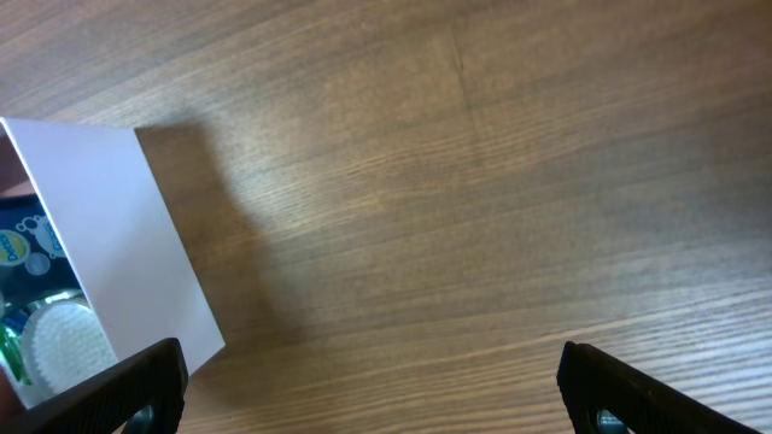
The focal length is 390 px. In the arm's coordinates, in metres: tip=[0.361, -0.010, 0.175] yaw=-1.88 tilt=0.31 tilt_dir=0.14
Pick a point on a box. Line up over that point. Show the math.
Box: pixel (87, 174)
Spot straight below the gripper: (420, 226)
Offset right in the image ~ -0.214 m
Offset up in the image ~ 0.038 m
Image right, in the arm's axes = (cos(yaw), sin(yaw)) = (cos(-1.88), sin(-1.88)) = (-0.304, -0.953)
Image up, in the arm's axes = (-sin(yaw), cos(yaw)) = (0.953, -0.304)
Move = offset right * image right + offset up * image up = -0.214 * (-0.304, -0.953) + 0.038 * (0.953, -0.304) = (0.101, 0.192) m
New position = tip + move = (0.361, -0.010) + (0.101, 0.192) = (0.462, 0.182) m
Length of the move = sqrt(0.101**2 + 0.192**2) = 0.217 m
Lined up before the move (within 0.02 m)? 0.217 >= 0.02, so no
